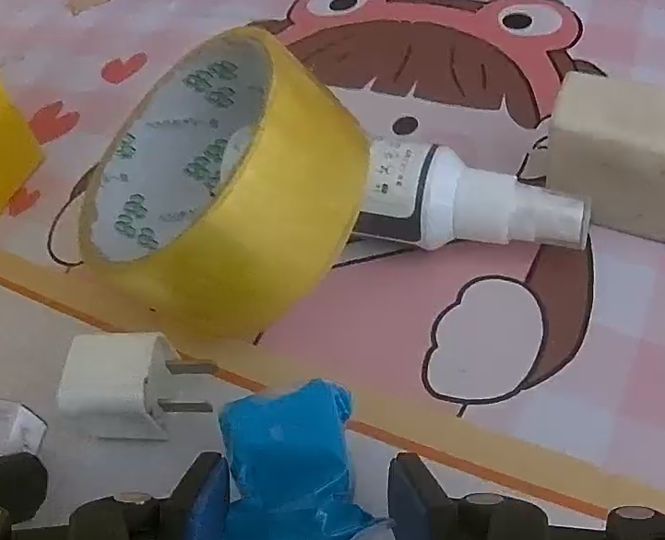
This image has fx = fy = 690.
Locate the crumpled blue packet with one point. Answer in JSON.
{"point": [290, 476]}
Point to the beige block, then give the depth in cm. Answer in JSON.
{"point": [636, 152], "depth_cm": 18.5}
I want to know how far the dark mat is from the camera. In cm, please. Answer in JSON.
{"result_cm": null}
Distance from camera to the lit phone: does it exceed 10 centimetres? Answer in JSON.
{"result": null}
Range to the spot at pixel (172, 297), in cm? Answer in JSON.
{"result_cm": 17.9}
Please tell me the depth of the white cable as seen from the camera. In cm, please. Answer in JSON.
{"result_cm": null}
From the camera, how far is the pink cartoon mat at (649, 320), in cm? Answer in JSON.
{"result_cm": 19.0}
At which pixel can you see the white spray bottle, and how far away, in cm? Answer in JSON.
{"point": [467, 205], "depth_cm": 19.9}
